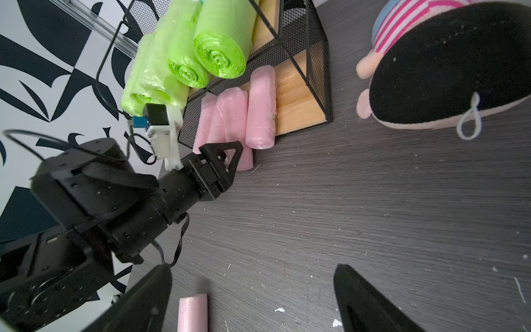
- If a photographer sorted just the pink roll at (260, 125) and the green roll at (225, 23) into near and far layers, would the pink roll at (260, 125) go in the foreground or the background?
= the background
- Is `depth(the pink roll at (260, 125)) - depth(the green roll at (225, 23))` negative or positive?
= positive
- Suppose a haze effect is added that grows stronger toward the bottom of the picture; which of the green roll at (225, 23) or the pink roll at (260, 125) looks hazier?
= the pink roll
